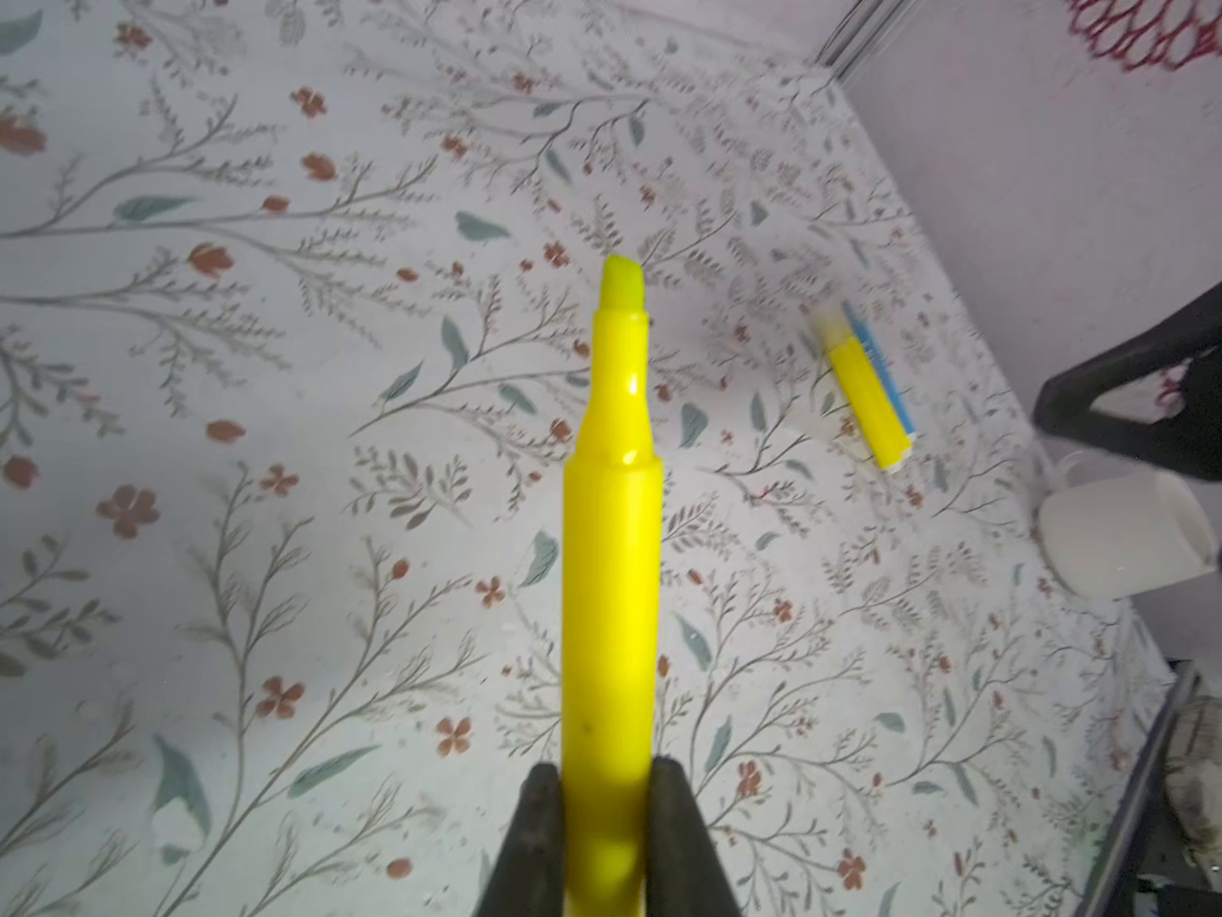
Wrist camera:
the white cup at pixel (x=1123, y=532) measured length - 0.136m
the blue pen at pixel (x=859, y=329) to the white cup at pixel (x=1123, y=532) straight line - 0.261m
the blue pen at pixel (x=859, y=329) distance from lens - 0.422m
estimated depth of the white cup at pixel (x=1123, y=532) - 0.431m
